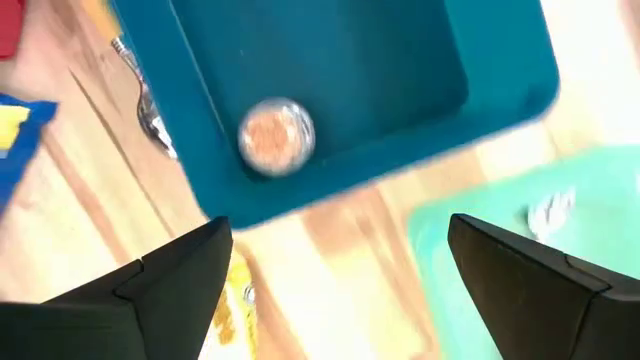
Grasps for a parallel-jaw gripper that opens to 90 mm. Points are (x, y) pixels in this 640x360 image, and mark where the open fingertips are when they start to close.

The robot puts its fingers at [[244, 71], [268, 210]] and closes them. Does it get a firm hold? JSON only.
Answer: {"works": false, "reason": "blocked"}

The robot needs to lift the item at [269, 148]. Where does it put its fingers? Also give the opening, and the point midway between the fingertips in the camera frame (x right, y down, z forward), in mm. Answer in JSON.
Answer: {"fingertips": [[228, 130], [332, 134]], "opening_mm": 60, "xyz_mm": [-22, -27, 190]}

